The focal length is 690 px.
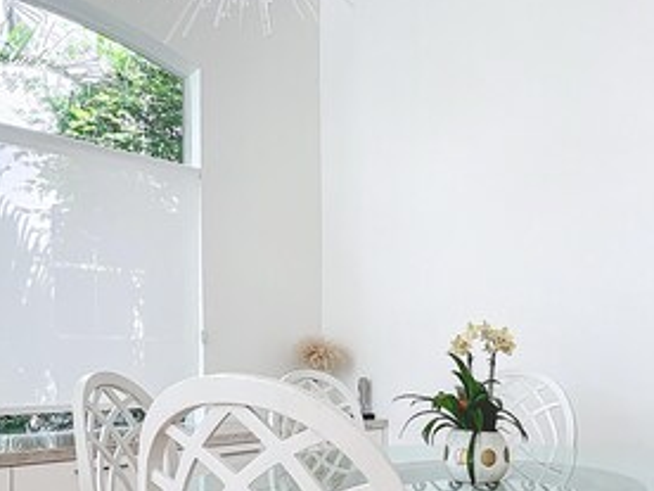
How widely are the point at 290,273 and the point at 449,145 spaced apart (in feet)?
4.07

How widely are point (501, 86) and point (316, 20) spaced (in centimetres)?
166

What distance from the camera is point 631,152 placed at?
2860mm

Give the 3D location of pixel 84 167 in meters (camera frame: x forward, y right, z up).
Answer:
(3.53, -1.12, 0.33)

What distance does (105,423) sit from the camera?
1.68 m

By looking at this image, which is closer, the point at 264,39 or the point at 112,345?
the point at 112,345

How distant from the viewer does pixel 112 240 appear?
356 cm

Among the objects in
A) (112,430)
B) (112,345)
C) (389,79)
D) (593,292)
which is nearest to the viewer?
(112,430)

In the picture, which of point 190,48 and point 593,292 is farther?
point 190,48

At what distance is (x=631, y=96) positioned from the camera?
289cm

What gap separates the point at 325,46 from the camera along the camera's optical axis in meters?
4.69

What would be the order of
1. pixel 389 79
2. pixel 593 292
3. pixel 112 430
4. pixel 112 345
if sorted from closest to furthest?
1. pixel 112 430
2. pixel 593 292
3. pixel 112 345
4. pixel 389 79

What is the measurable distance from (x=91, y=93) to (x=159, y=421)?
10.2ft

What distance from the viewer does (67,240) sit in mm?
3422

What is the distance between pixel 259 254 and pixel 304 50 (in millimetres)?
1358

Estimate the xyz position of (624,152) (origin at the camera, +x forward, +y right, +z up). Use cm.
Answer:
(289, 126, 38)

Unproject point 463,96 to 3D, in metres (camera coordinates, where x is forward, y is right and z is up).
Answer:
(3.71, 0.73, 0.75)

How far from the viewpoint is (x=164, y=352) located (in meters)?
3.69

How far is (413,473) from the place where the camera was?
5.57ft

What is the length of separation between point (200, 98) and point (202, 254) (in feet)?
2.78

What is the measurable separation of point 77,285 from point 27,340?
1.11 feet

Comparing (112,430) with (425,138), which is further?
(425,138)

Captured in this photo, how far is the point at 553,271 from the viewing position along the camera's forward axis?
3083mm
